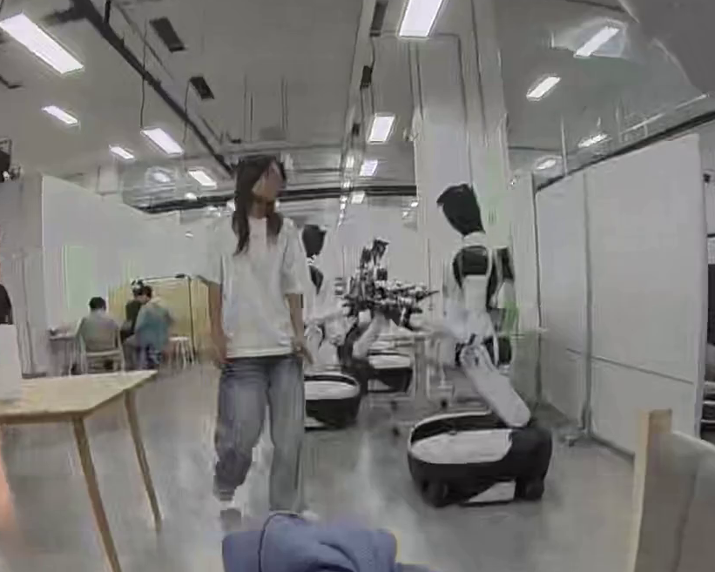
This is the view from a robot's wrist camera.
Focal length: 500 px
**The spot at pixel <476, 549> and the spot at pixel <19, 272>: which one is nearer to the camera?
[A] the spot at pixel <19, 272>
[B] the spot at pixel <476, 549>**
B

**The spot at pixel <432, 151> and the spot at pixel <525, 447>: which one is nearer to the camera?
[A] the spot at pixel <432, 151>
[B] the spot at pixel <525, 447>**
B

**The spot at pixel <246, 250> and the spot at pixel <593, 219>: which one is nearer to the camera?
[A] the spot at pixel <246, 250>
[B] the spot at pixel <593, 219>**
A

